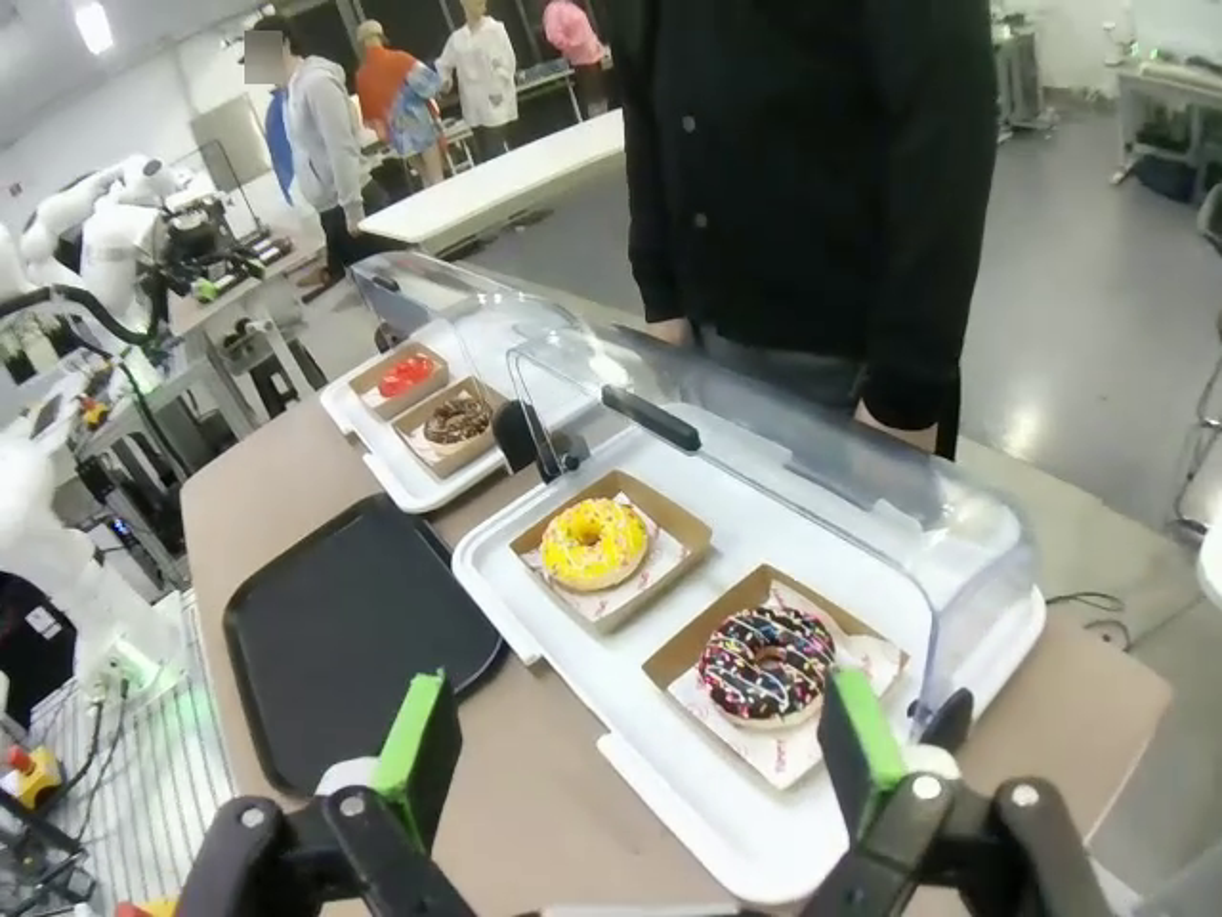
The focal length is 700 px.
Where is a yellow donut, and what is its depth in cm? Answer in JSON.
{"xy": [596, 543], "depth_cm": 59.4}
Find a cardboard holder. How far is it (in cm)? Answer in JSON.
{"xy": [690, 530], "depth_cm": 56.0}
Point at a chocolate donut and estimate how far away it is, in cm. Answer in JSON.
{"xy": [766, 663], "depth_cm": 43.8}
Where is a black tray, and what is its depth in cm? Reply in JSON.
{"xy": [363, 610], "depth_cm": 69.3}
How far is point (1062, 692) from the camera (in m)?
0.384
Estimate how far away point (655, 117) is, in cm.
59.8
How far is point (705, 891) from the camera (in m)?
0.358
